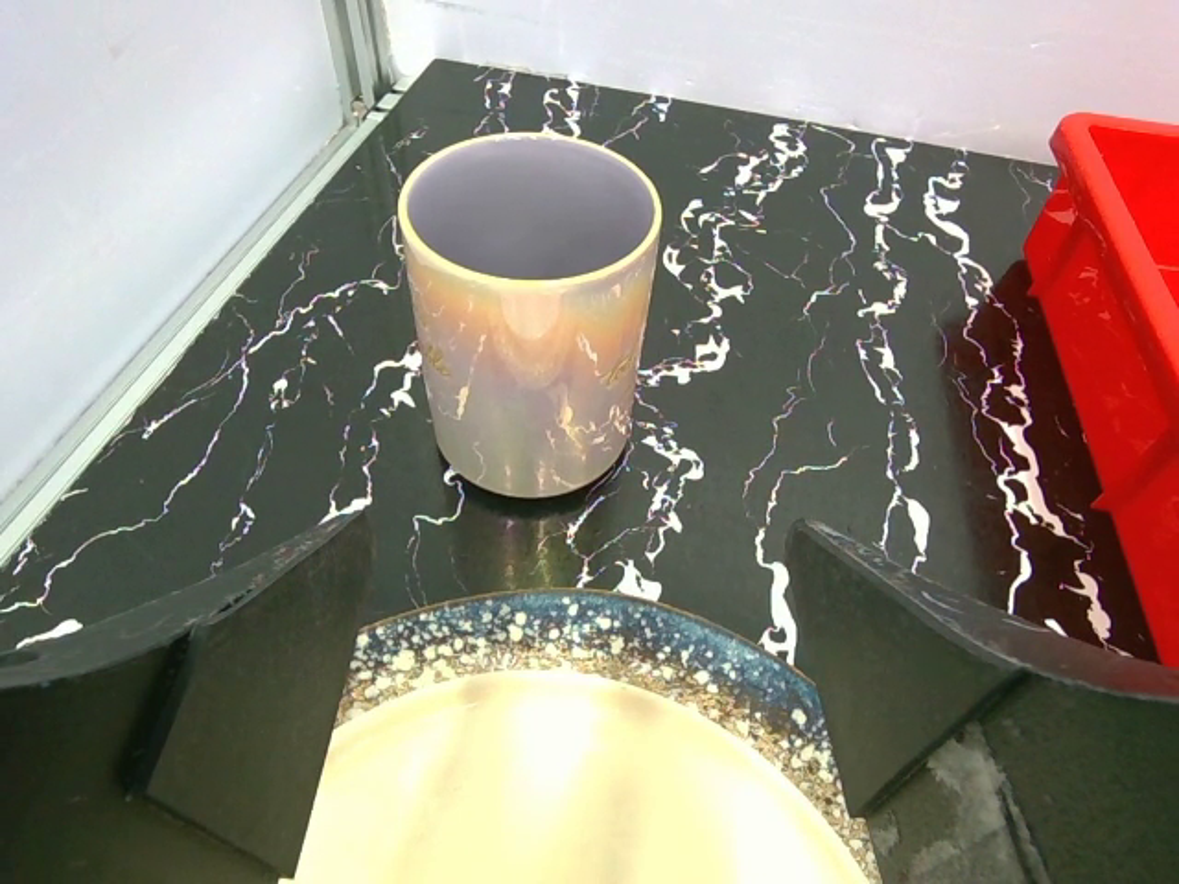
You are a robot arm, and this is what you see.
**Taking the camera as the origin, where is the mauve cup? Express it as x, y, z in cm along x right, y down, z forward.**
-2.4, -8.5, 27.9

